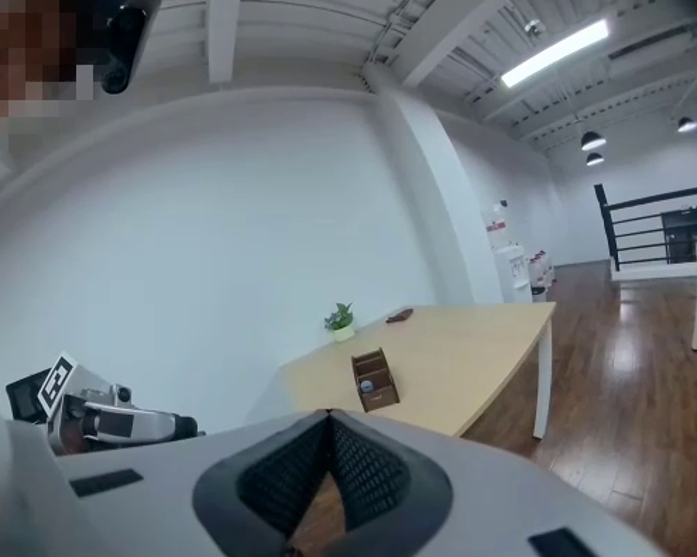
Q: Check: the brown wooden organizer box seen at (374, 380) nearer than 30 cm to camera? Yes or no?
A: No
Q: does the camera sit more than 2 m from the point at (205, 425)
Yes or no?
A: No
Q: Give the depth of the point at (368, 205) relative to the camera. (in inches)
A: 53.9 in
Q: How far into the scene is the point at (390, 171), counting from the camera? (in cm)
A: 146.6 cm
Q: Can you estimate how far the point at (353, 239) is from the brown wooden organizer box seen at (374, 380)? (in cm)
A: 93.8 cm
